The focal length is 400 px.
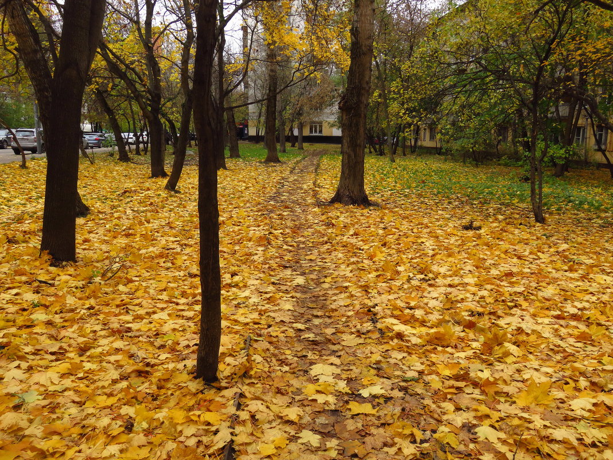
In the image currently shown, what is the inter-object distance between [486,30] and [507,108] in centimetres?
478

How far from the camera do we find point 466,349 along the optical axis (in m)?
3.72

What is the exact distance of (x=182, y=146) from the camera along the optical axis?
1237cm

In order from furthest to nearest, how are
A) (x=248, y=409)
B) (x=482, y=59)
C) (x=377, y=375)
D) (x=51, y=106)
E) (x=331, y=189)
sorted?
(x=331, y=189) → (x=482, y=59) → (x=51, y=106) → (x=377, y=375) → (x=248, y=409)

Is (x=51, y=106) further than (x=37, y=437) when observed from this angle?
Yes

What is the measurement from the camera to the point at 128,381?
3.16 meters

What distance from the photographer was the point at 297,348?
3932 millimetres

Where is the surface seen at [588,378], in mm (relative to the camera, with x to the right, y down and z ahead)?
(2242, 1181, 3186)

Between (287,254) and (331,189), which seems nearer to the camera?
(287,254)

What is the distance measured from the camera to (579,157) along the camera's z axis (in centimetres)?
2077

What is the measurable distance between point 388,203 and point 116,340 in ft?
29.0

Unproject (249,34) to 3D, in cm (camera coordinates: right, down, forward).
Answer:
(-237, -813, 1664)

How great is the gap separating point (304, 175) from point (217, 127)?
16.0m

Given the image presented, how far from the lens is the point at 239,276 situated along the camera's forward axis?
5586 millimetres

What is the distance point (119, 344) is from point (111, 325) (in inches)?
15.8

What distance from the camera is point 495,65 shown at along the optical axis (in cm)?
1010

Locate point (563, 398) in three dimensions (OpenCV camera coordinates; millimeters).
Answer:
(1888, 1237, 2939)

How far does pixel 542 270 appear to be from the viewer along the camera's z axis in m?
5.74

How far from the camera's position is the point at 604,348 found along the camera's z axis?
3.58 m

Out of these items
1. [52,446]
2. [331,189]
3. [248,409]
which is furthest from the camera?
[331,189]

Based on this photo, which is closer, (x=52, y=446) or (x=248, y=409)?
(x=52, y=446)

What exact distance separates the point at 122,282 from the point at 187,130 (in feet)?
29.2

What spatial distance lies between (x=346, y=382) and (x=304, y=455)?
2.92 feet
